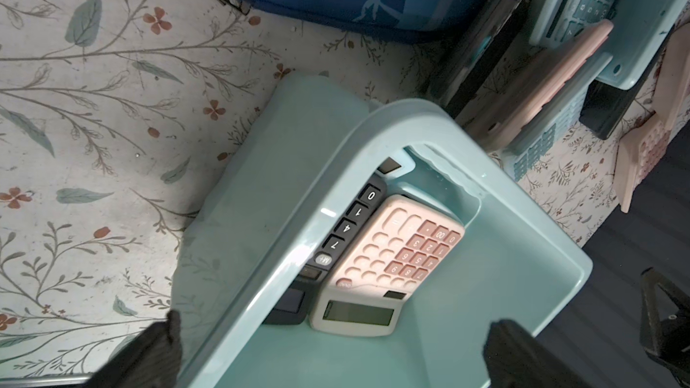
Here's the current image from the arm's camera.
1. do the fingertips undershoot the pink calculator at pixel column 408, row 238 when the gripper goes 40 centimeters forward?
no
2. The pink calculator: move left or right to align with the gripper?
left
